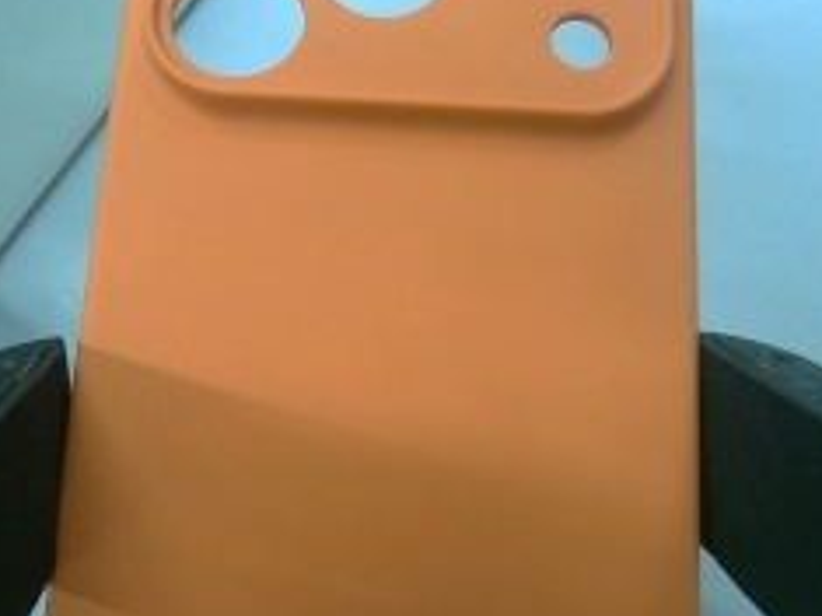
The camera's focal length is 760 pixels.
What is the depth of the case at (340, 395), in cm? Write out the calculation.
Actual span ~ 6.9 cm
Edge pixels: (75, 395), (697, 395)
Apparent span = 697 - 75 = 622 px
Depth = focal length * actual span / apparent span = 760 * 6.9 / 622 = 8.4 cm
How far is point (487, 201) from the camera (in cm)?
8.6
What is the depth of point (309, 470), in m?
0.083
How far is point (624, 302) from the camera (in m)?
0.085
